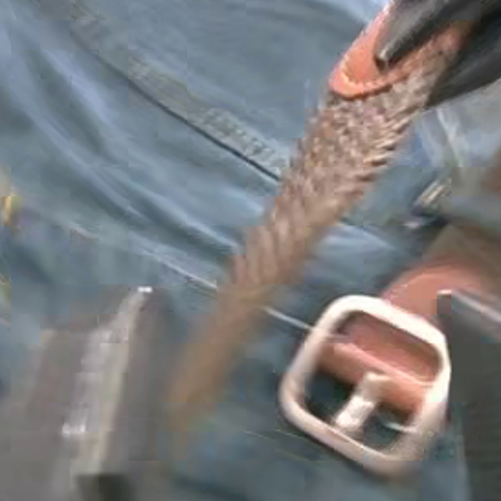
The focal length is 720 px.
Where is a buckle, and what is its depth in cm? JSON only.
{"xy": [342, 432], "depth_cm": 19.2}
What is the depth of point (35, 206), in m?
0.24
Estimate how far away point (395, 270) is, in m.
0.24
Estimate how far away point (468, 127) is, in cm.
27.9
